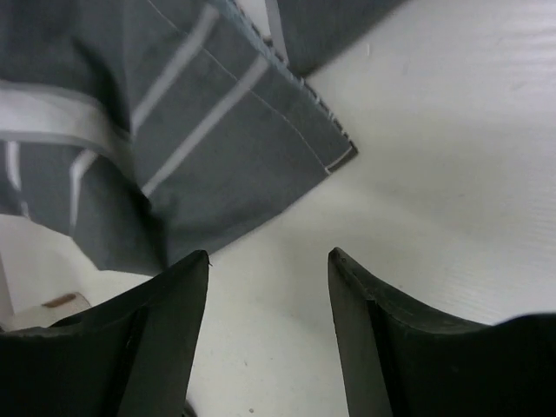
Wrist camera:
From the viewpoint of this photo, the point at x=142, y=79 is 7.2 inches away.
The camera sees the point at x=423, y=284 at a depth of 6.8 inches.
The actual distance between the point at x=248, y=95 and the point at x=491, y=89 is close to 4.4 inches.
